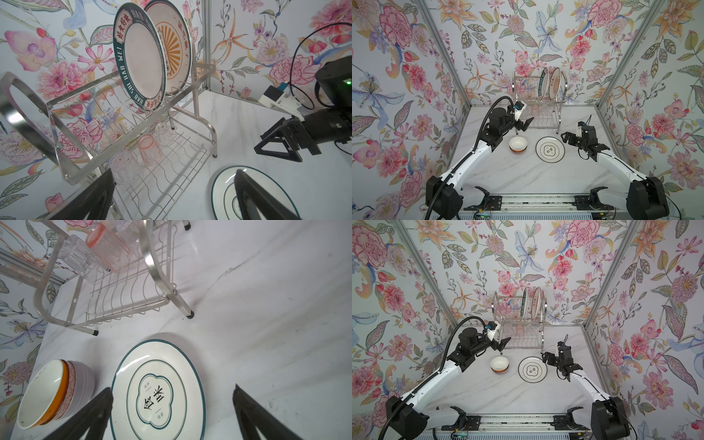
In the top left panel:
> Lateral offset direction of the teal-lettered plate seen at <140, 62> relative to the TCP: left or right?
left
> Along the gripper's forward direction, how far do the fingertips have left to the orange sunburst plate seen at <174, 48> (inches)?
9.9 inches
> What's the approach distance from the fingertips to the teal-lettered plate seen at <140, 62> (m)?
0.246 meters
